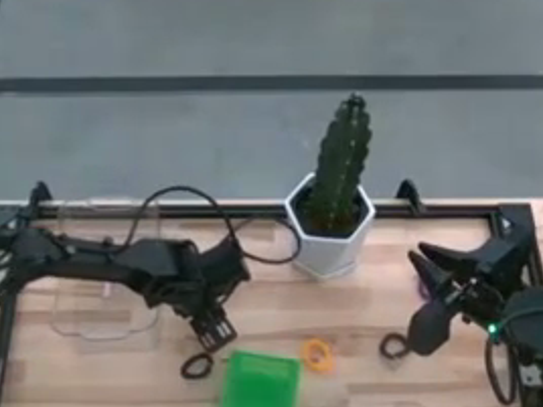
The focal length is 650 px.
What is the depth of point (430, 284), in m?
0.76
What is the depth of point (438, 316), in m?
0.69
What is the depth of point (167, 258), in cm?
86.5
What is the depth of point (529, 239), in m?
0.73
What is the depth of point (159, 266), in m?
0.85
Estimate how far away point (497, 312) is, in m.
0.68
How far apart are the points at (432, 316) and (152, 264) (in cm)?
36.3
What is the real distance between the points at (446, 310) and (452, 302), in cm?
2.6
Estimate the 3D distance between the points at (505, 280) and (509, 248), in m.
0.03
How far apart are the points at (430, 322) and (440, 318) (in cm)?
1.4
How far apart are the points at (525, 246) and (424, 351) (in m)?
0.17
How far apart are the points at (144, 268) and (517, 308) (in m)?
0.45
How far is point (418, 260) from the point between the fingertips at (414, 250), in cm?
2.4
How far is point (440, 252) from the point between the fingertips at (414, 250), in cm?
3.2
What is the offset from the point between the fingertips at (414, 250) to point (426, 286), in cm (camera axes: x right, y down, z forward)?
0.9, 4.4, -1.8
